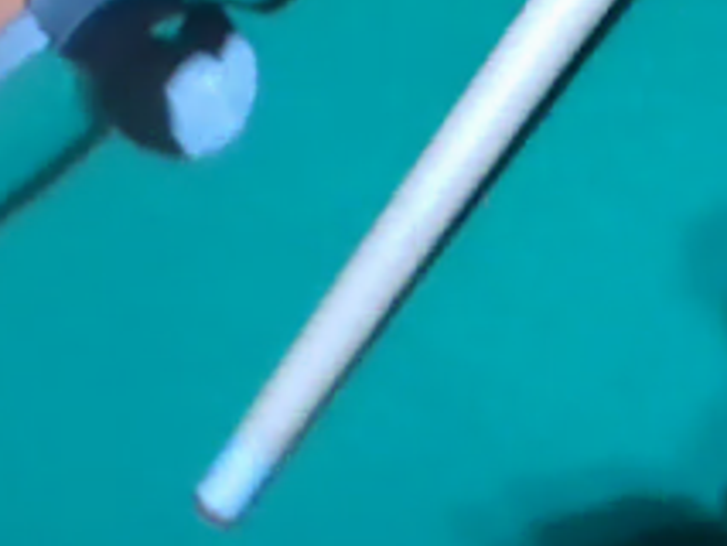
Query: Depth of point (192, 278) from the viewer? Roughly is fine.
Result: 36 cm
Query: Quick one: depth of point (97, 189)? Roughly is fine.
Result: 36 cm
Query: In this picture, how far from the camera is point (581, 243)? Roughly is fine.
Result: 35 cm
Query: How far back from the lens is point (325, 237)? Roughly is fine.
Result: 35 cm
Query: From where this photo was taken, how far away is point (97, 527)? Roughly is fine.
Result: 36 cm
